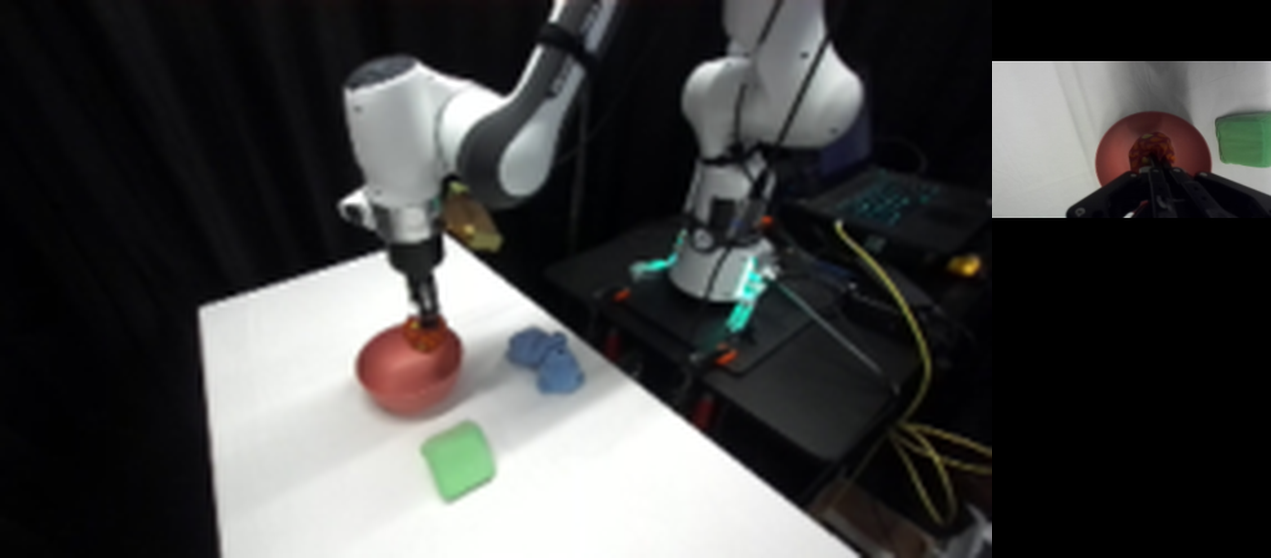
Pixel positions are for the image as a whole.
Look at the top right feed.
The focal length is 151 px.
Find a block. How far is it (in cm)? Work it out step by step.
Location: (1244, 138)
Edges: (1243, 112), (1243, 164)
Apparent size = 164 - 112 = 52 px
Real size: about 8.3 cm
Depth = focal length * real size / apparent size = 151 * 8.3 / 52 = 24.1 cm
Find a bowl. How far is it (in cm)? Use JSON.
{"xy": [1117, 156], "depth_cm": 28.3}
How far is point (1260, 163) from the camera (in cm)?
22.4
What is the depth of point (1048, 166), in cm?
32.1
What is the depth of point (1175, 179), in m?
0.105
